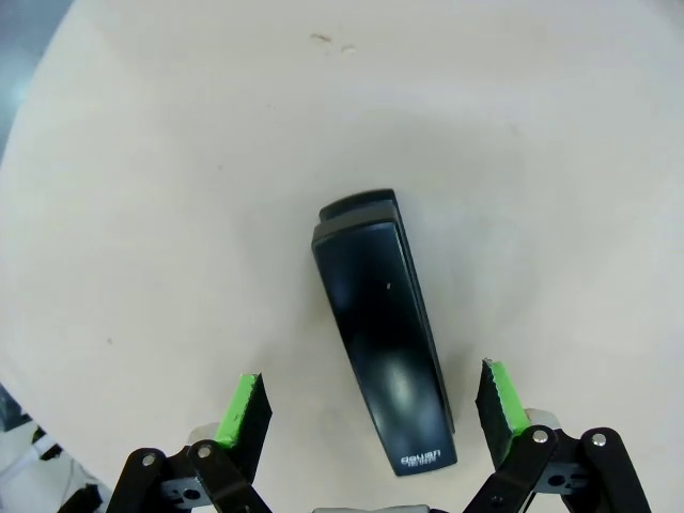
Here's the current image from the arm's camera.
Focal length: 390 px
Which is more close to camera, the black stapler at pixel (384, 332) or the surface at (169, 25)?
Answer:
black stapler at pixel (384, 332)
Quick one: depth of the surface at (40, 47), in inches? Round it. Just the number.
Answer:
6
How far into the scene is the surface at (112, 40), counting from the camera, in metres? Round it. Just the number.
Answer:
0.16
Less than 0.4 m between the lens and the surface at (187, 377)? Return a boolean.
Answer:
true
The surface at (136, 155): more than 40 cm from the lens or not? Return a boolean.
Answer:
false
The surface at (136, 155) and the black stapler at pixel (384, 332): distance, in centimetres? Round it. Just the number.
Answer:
15
